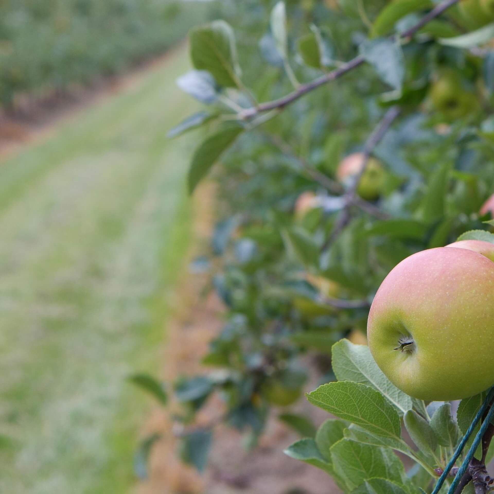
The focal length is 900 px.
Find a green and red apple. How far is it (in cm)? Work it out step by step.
Location: (368, 178)
Opposite edges: (342, 159), (382, 191)
Apparent size = sqrt((382 - 342)**2 + (191 - 159)**2) = 51 px
True size ~ 7.3 cm
Distance from the camera = focal length * true size / apparent size = 900 * 7.3 / 51 = 128.8 cm
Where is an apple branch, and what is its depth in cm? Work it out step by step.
Location: (366, 155)
Opposite edges: (323, 250), (393, 106)
Apparent size = sqrt((393 - 323)**2 + (250 - 106)**2) = 160 px
True size ~ 20.2 cm
Distance from the camera = focal length * true size / apparent size = 900 * 20.2 / 160 = 113.6 cm
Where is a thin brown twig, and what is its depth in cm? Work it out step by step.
Location: (323, 178)
Opposite edges: (264, 134), (388, 218)
Apparent size = sqrt((388 - 264)**2 + (218 - 134)**2) = 150 px
True size ~ 19.5 cm
Distance from the camera = focal length * true size / apparent size = 900 * 19.5 / 150 = 117.0 cm
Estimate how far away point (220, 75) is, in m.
0.839
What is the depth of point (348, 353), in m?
0.645
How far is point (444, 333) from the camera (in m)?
0.602
